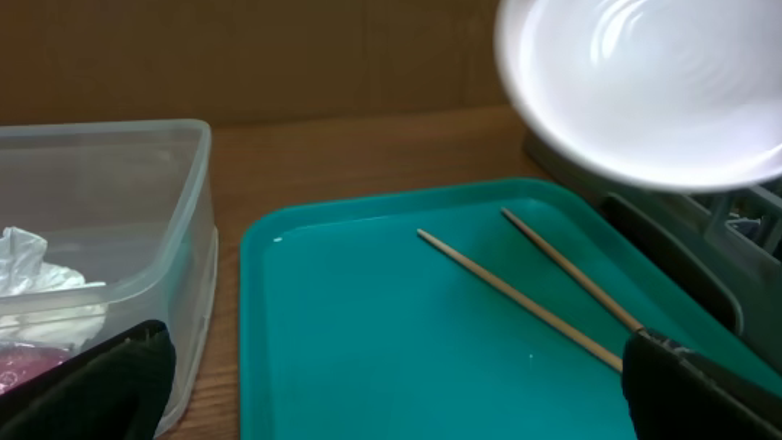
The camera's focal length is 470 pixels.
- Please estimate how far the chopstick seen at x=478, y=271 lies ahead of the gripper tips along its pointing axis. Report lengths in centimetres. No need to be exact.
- Approximately 23 centimetres.
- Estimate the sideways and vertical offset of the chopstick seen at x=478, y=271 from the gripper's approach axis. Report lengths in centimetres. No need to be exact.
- Right by 6 centimetres / down by 15 centimetres.
